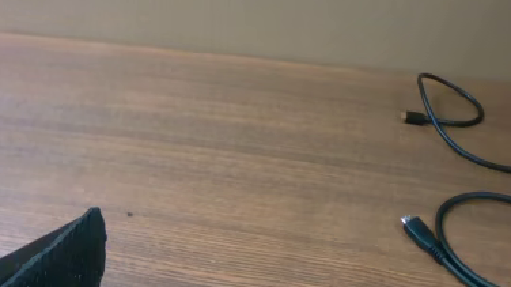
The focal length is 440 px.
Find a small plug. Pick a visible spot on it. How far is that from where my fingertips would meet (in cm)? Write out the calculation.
Where the fingertips would meet: at (318, 241), depth: about 9.5 cm
Small plug: at (421, 234), depth: about 34.0 cm
Forward = object depth - fingertip depth = 34.0 - 9.5 = 24.5 cm
Right of the fingertips: about 8.0 cm
Down from the fingertips: about 8.5 cm
Distance = sqrt(forward^2 + right^2 + down^2) = sqrt(24.5^2 + 8.0^2 + 8.5^2) = 27.1 cm
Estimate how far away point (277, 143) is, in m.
0.453
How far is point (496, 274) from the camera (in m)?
0.319
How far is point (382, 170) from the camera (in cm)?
42.3
